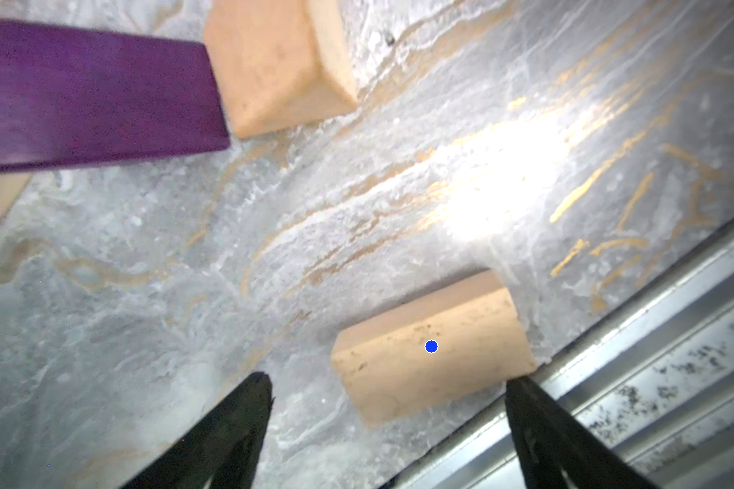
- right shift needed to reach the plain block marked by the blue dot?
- yes
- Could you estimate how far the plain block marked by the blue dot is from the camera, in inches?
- about 3.4in
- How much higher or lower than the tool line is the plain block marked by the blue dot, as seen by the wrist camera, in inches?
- 0.8in up
